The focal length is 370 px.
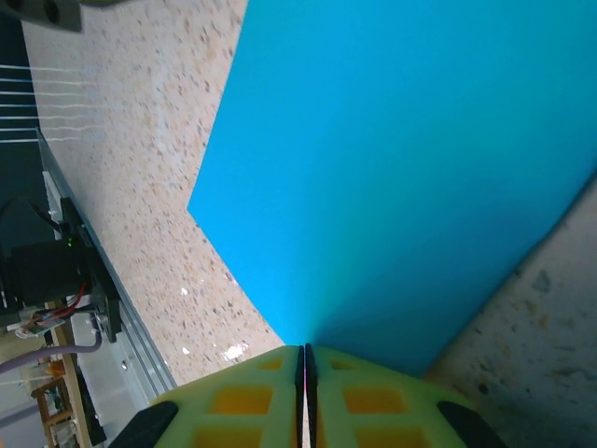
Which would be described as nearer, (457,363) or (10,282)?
(457,363)

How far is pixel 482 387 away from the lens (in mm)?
71

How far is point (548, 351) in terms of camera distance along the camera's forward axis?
0.060 m

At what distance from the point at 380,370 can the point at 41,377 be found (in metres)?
1.814

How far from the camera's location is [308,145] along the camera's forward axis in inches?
3.57

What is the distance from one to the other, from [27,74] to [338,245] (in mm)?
612

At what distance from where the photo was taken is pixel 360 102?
0.076 metres

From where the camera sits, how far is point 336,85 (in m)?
0.081

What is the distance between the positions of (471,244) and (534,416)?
0.033 m

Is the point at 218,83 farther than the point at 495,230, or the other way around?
the point at 218,83

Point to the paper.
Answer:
(392, 168)

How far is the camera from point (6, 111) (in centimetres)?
52.6

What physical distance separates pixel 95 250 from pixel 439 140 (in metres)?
0.392

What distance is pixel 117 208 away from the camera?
0.271 metres

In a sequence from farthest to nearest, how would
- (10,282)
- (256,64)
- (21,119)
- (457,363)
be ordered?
(21,119), (10,282), (256,64), (457,363)

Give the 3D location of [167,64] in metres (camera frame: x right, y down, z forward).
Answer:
(-0.056, -0.069, 0.153)

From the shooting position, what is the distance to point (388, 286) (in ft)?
0.258

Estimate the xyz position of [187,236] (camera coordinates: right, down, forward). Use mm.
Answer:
(-54, 4, 174)
